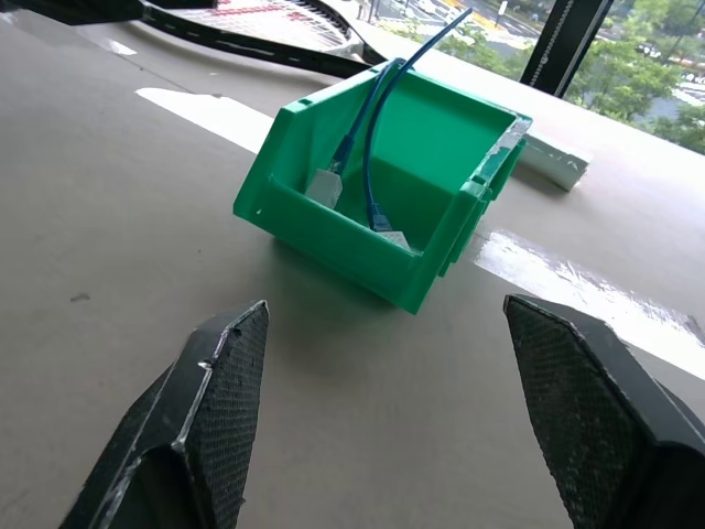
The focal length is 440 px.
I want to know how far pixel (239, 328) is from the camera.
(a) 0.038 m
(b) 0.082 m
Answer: b
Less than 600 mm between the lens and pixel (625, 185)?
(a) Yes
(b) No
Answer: a
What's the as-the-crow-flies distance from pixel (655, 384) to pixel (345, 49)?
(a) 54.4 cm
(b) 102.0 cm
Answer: a
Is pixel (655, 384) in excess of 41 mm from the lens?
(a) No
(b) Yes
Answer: b
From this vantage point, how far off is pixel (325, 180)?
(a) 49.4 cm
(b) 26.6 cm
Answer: b
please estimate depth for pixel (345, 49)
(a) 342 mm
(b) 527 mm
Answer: b
